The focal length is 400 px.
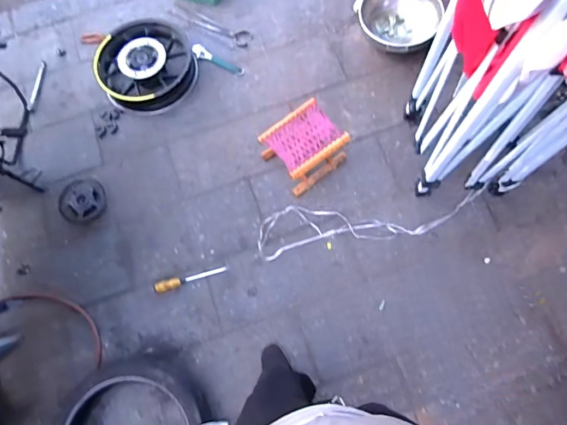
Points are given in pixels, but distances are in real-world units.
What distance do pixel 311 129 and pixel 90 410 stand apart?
141.1 centimetres

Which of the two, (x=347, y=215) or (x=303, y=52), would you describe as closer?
(x=347, y=215)

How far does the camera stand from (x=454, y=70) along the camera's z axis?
1341 millimetres

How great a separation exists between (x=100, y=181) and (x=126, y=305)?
0.56m

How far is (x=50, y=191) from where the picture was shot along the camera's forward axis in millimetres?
1781

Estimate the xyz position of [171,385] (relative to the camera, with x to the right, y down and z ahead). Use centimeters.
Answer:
(-40.0, 62.0, 140.3)

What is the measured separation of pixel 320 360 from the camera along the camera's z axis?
154.6 centimetres

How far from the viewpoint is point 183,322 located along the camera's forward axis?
5.277 feet

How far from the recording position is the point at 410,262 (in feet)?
5.45

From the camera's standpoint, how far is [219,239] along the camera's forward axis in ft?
5.67

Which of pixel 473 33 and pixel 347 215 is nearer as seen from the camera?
pixel 473 33

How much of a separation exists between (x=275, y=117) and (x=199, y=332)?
1036 millimetres

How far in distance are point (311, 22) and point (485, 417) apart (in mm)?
1942

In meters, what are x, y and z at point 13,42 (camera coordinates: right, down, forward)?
(-1.442, -0.907, 2.152)

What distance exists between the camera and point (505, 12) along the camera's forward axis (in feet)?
2.35

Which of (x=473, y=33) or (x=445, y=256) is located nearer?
(x=473, y=33)

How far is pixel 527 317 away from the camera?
1.59 meters

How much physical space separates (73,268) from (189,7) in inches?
57.14

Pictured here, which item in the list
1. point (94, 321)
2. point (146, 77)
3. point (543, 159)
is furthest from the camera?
point (146, 77)

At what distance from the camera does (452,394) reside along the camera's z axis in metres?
1.50

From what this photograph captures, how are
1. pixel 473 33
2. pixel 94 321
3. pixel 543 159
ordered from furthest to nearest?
pixel 94 321 > pixel 543 159 > pixel 473 33

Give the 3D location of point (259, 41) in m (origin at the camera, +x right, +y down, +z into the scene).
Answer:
(-0.122, -0.867, 2.050)

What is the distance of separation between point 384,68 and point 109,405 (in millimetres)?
1903
